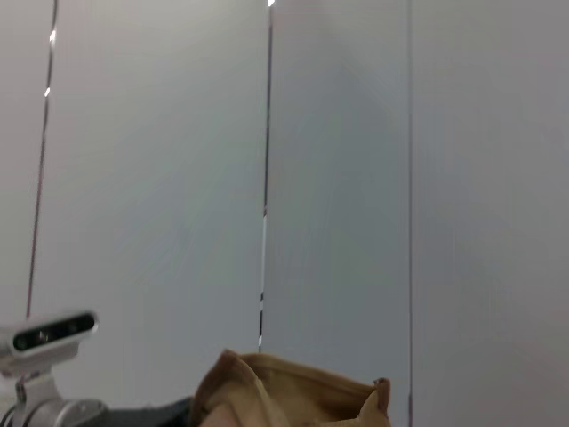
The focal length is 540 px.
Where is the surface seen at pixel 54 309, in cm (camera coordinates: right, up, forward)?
(-36.6, -14.6, 84.4)

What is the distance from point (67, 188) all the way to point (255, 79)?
1.266ft

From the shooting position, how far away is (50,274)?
2.762 ft

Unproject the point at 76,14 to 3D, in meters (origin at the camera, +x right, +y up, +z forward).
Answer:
(-0.345, 0.322, 0.875)

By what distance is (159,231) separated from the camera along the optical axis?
3.029 feet

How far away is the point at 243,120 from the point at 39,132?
34.0 cm

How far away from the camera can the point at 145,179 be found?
91.3 cm

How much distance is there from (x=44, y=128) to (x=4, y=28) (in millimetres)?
159

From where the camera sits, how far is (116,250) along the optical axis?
0.889 metres

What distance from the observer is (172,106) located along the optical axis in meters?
0.935

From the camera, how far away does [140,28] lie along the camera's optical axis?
3.008 feet

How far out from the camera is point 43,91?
0.850 m

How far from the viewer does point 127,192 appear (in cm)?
90.0

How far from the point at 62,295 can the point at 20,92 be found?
0.320 meters

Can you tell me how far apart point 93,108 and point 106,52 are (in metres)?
0.097

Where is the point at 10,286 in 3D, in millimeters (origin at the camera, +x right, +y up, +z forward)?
(-419, -107, 814)

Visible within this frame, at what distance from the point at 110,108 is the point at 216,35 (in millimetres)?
236

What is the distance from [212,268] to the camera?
965 millimetres
